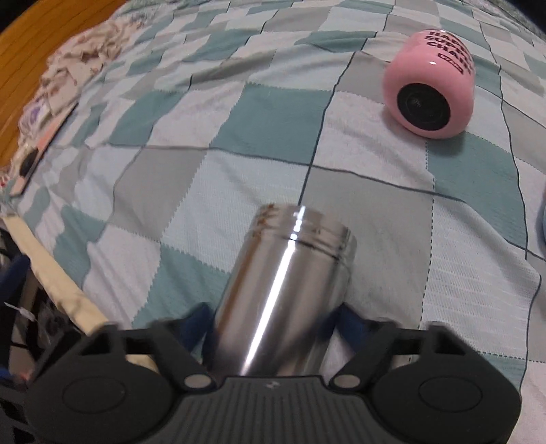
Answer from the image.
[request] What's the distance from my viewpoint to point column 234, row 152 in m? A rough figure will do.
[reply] 0.23 metres
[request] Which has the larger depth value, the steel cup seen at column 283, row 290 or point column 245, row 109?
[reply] Point column 245, row 109
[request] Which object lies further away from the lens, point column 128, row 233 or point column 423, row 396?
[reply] Point column 128, row 233
